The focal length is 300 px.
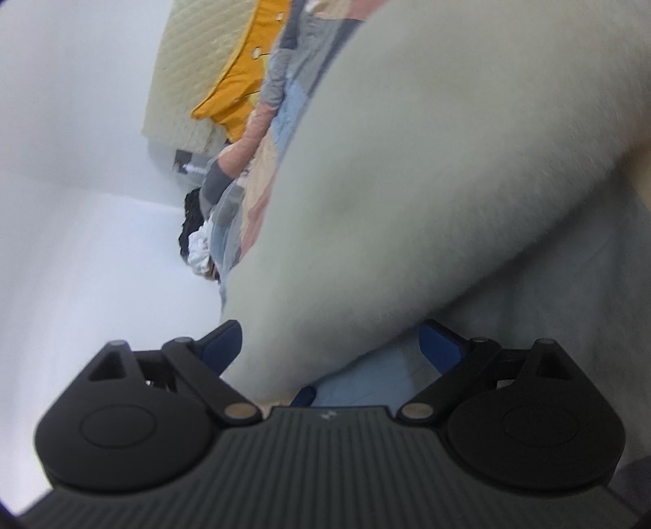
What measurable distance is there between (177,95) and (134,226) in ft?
2.537

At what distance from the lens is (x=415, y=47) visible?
0.121 meters

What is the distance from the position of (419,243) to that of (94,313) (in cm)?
142.7

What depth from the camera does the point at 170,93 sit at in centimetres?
102.6

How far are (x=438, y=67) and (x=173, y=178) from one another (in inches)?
66.29

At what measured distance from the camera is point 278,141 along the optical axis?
0.658m

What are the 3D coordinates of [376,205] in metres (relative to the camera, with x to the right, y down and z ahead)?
(0.020, -0.021, 0.133)

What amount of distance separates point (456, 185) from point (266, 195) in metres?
0.539

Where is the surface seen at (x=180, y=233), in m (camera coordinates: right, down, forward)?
(-0.852, -0.103, 1.534)

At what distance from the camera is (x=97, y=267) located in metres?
1.132

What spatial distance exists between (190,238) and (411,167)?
1376mm

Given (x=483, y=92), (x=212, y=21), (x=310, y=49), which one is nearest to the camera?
(x=483, y=92)

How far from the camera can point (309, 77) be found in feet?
1.705

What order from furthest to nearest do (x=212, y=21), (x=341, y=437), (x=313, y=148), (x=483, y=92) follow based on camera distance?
(x=212, y=21) > (x=313, y=148) > (x=483, y=92) > (x=341, y=437)

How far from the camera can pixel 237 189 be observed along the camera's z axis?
2.783 feet

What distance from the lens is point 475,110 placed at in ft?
0.300

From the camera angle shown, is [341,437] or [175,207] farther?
[175,207]

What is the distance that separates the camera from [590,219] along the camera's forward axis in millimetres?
84

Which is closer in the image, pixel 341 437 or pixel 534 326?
pixel 341 437

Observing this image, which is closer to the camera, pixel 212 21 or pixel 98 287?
pixel 212 21

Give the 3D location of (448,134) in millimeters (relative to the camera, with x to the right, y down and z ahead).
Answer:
(44, -44, 102)

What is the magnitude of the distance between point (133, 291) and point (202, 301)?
35.3cm

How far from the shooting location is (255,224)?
653mm
